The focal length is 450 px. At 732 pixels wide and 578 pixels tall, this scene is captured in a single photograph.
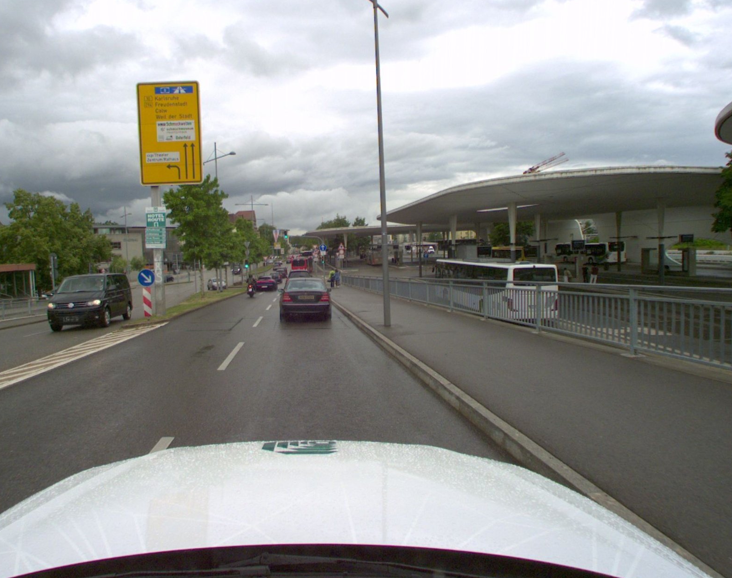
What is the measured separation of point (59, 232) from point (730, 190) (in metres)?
53.6

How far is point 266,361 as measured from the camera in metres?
7.60

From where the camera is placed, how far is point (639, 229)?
6682 cm

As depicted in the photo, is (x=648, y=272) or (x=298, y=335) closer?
(x=298, y=335)

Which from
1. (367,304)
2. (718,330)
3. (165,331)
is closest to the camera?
(718,330)

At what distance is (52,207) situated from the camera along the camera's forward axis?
4092 cm

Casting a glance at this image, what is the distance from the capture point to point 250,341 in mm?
9868

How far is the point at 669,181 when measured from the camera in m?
27.6

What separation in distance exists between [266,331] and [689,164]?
25.5m

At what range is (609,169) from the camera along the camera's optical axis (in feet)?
81.5

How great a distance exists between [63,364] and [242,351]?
315cm

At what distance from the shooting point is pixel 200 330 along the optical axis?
39.4ft

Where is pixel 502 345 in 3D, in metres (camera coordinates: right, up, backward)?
(2.22, -0.94, -8.23)

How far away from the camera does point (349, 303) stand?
19.6 metres

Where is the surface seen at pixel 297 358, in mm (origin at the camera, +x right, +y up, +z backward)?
(-1290, -1230, -8047)

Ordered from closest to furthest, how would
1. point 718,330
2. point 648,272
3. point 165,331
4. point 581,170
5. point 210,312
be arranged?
point 718,330, point 165,331, point 210,312, point 581,170, point 648,272

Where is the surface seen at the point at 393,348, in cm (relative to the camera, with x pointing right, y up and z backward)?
(42, -106, -851)

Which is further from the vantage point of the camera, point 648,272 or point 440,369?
point 648,272

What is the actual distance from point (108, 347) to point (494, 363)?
7.71 metres

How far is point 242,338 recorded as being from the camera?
10.4 meters

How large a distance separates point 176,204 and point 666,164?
26.1m

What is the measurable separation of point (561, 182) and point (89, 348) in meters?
24.7

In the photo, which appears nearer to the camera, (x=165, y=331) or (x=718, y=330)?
(x=718, y=330)
